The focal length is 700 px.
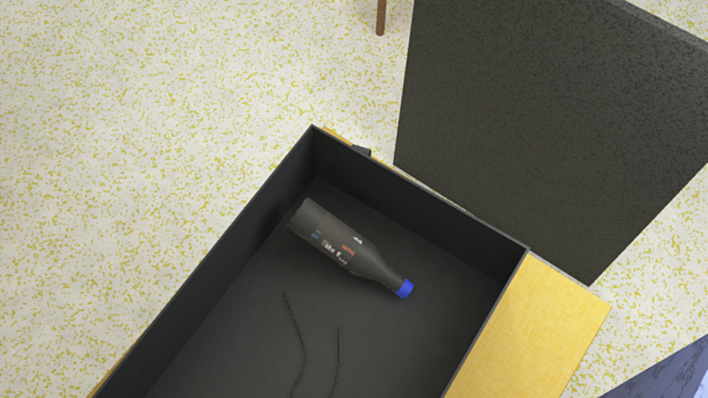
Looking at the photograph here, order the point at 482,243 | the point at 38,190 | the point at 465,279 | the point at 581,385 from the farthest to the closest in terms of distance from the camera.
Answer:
the point at 38,190 → the point at 581,385 → the point at 465,279 → the point at 482,243

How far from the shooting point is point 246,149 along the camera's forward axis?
6.699 ft

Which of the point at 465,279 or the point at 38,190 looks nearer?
the point at 465,279

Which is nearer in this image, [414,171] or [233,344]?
[233,344]

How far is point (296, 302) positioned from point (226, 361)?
0.491 ft

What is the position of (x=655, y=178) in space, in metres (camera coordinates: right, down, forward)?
(0.593, -0.040, 1.379)

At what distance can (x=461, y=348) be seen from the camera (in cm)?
115.4

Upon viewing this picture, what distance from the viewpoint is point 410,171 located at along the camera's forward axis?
199.2 cm

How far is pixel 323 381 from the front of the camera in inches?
44.39

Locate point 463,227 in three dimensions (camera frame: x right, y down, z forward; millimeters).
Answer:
(175, 46, 1120)

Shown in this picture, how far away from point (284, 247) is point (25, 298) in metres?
0.968

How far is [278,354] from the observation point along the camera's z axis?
1.145 m

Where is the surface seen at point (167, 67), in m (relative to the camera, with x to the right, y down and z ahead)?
(-0.578, -0.407, 2.168)

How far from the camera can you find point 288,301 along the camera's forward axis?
1181 mm

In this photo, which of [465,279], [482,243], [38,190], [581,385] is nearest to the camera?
[482,243]

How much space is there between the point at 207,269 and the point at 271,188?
0.165 meters

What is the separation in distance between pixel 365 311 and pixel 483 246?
225 mm

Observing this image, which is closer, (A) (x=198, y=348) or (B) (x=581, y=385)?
(A) (x=198, y=348)

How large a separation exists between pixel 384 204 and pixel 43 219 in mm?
1158

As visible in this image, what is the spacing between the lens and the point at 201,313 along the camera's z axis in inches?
45.04

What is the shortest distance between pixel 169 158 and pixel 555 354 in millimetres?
1282

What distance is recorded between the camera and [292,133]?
2.068 m

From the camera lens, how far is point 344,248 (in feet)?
3.738
